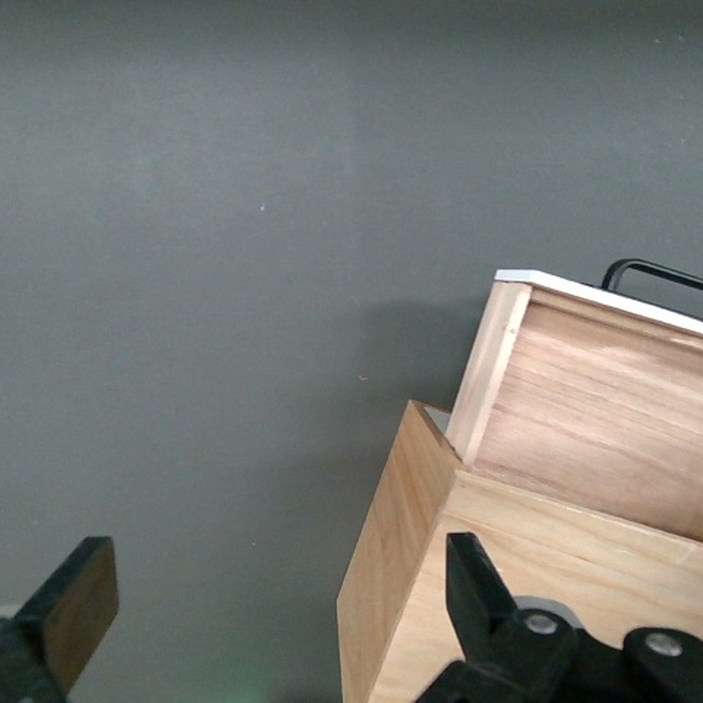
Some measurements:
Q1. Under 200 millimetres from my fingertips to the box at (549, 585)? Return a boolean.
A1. false

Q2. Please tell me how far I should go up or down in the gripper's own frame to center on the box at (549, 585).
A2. down 131 millimetres

